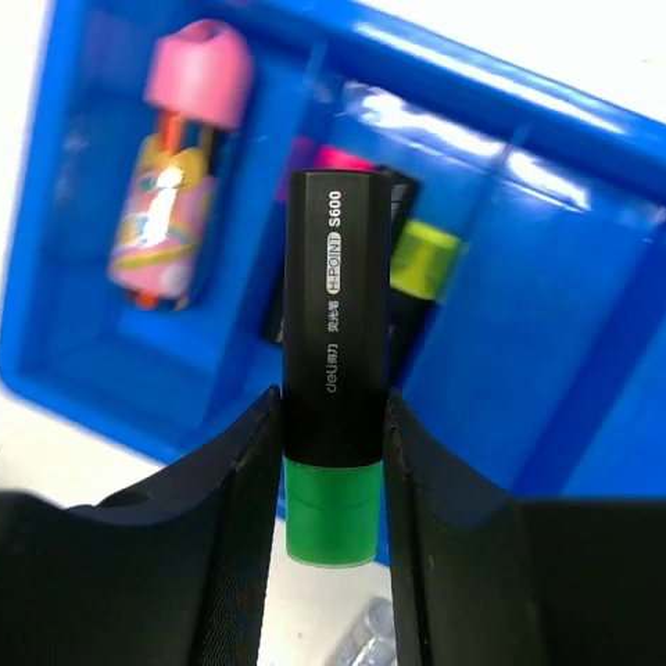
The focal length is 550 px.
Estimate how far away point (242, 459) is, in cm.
9.5
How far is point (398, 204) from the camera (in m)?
0.257
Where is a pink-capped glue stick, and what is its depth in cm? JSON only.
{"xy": [201, 65], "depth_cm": 22.9}
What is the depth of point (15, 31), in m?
0.282
